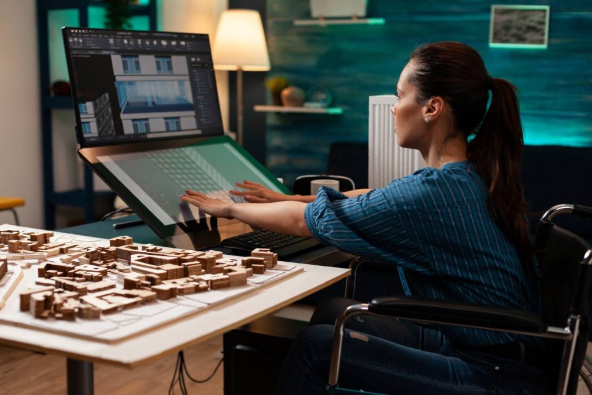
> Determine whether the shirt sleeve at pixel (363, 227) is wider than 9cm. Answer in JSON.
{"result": true}
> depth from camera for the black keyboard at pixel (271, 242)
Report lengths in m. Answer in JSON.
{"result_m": 3.073}
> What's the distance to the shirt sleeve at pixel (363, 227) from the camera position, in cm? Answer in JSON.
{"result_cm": 275.7}
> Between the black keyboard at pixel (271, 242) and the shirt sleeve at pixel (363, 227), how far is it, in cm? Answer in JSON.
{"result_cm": 40.4}
